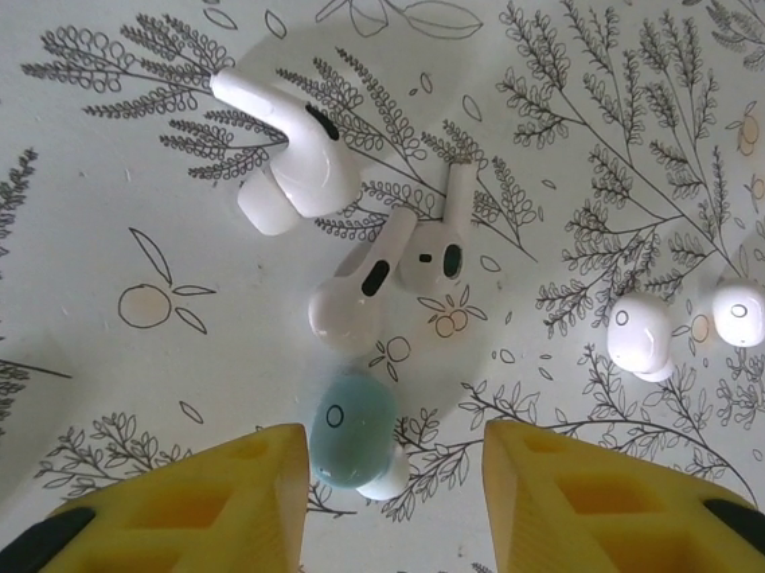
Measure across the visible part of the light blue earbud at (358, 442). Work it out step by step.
True span ≈ 2.2 cm
Edges: (358, 374), (358, 490)
Apparent span = 490 − 374 = 116 px
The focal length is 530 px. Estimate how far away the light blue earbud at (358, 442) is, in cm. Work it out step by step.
Depth = focal length × true span / apparent span = 530 × 2.2 / 116 = 10.1 cm
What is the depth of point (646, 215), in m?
0.152
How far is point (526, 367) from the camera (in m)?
0.133
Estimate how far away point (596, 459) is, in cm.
7.5
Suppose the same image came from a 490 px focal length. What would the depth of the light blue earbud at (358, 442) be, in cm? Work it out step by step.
Depth = focal length × true span / apparent span = 490 × 2.2 / 116 = 9.3 cm
